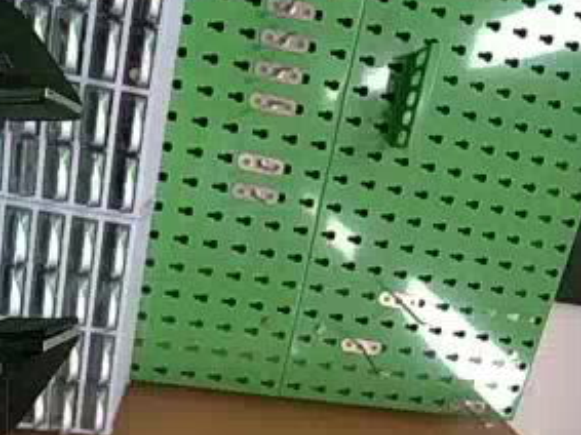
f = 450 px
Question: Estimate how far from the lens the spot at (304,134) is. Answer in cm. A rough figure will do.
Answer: 77 cm

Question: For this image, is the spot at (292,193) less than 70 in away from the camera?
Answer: Yes

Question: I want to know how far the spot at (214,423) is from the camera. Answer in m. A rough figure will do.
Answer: 0.78 m

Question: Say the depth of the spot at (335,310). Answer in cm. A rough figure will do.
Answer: 85 cm

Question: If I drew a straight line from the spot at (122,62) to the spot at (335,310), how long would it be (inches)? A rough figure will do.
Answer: 22 in

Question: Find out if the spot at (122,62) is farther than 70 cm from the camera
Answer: No

